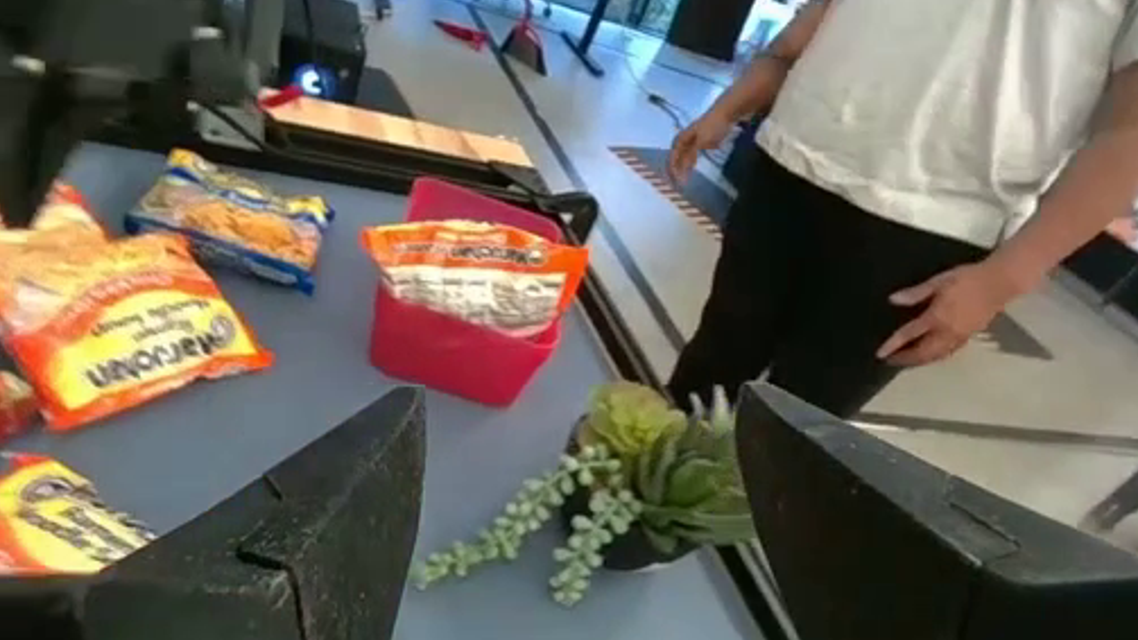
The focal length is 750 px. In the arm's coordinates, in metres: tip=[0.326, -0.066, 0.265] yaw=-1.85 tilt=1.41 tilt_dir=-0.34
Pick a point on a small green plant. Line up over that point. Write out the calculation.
Small green plant: pixel (648, 471)
Spot straight below the gripper: below the picture
Gap right in the picture: about 0.125 m
Gap up in the picture: about 0.207 m
Picture right, in the arm's axes = (cos(yaw), sin(yaw)) = (cos(-1.85), sin(-1.85)) = (-0.276, -0.961)
Picture up, in the arm's axes = (-sin(yaw), cos(yaw)) = (0.961, -0.276)
Move = gap right * picture right + gap up * picture up = 0.125 * (-0.276, -0.961) + 0.207 * (0.961, -0.276) = (0.164, -0.177) m
Goal = tip + move = (0.326, -0.066) + (0.164, -0.177) = (0.490, -0.243) m
Length of the move = sqrt(0.164^2 + (-0.177)^2) = 0.241 m
Lined up before moving (within 0.02 m)? 0.241 >= 0.02, so no
